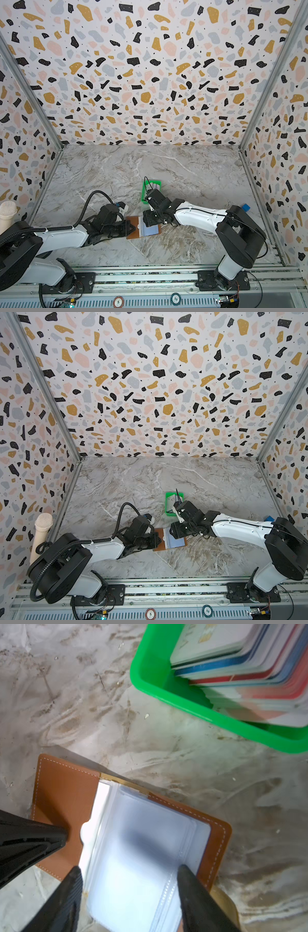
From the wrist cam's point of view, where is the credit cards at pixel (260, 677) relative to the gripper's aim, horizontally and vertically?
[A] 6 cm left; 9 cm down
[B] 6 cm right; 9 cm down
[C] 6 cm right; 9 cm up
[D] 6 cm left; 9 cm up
[C]
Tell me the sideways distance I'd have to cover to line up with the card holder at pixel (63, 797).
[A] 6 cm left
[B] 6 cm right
[A]
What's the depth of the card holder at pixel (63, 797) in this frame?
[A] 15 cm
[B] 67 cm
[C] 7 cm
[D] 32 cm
[A]
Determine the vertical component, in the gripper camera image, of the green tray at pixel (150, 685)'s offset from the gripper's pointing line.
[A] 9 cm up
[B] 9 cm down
[A]
